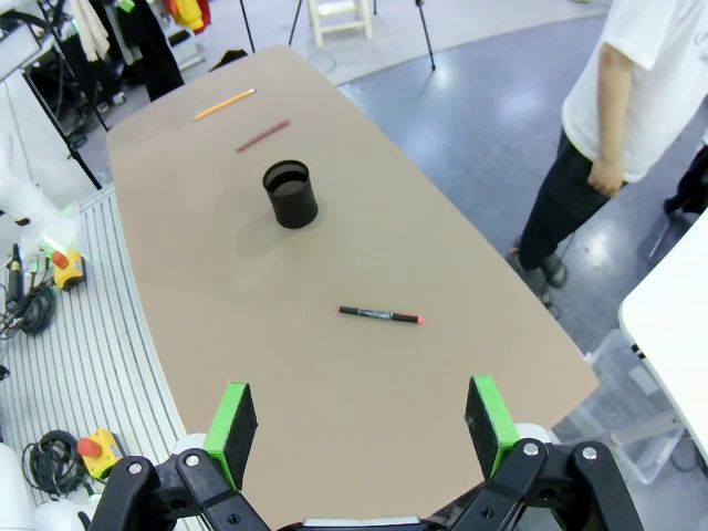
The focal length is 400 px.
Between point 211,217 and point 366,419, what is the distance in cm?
49.1

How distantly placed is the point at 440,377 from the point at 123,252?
2.737 feet

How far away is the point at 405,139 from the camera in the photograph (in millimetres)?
2110

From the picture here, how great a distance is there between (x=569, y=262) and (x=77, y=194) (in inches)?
81.97

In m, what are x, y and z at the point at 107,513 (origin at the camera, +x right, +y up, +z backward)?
(-0.058, -0.056, -0.069)

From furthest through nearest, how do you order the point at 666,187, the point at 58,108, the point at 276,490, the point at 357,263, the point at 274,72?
1. the point at 58,108
2. the point at 666,187
3. the point at 274,72
4. the point at 357,263
5. the point at 276,490

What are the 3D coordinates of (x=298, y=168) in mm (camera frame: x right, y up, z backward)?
(-98, 186, -685)

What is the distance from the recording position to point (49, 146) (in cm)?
103.6

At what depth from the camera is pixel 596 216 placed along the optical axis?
177.4cm

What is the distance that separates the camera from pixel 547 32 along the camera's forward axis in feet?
8.852

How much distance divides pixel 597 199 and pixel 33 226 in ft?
5.092

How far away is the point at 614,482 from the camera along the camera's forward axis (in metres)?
0.072

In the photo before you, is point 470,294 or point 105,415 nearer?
point 470,294

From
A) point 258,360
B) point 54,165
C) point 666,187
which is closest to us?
point 258,360

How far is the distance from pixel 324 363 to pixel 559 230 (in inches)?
38.16

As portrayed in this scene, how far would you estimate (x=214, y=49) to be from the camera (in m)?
2.827

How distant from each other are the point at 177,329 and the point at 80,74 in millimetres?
2688

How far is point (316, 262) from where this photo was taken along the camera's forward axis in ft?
2.277

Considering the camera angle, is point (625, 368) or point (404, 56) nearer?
point (625, 368)

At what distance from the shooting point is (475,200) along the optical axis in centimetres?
186.9

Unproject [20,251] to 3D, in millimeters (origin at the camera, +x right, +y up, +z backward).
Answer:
(-947, 65, -854)

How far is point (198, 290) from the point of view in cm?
68.8

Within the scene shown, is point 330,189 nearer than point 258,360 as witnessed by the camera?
No
